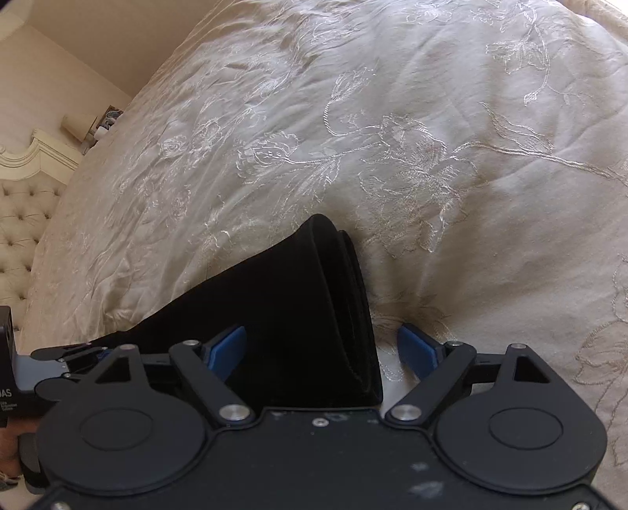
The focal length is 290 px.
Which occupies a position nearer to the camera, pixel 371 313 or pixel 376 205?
pixel 371 313

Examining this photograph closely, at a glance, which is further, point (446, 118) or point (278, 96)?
point (278, 96)

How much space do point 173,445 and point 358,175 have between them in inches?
6.21

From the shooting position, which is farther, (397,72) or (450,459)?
(397,72)

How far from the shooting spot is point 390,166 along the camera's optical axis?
0.511ft

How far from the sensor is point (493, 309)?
0.10 m

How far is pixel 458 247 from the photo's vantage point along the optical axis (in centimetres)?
12.0

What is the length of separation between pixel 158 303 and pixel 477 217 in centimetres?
26.8

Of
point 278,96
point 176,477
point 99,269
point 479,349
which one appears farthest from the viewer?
point 99,269

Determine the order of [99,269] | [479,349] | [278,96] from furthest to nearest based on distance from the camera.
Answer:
[99,269] > [278,96] > [479,349]

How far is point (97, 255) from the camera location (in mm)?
424

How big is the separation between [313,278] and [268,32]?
0.53m

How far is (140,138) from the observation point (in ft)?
2.00

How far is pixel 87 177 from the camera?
93.5 cm

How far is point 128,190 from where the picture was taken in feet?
1.40

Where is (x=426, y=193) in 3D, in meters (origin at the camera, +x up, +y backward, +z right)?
(0.032, -0.138, 0.053)

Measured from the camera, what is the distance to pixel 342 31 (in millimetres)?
267

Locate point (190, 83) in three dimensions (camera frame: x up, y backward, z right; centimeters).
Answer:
(39.5, -52.9, -30.0)

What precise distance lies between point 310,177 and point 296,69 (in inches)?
7.16

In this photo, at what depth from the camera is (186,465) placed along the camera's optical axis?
3.8 centimetres

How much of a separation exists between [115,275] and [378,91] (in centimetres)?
36.3

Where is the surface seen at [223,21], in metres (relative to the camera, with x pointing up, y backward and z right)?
(0.717, -0.632, -0.301)

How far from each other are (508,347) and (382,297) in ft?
0.21
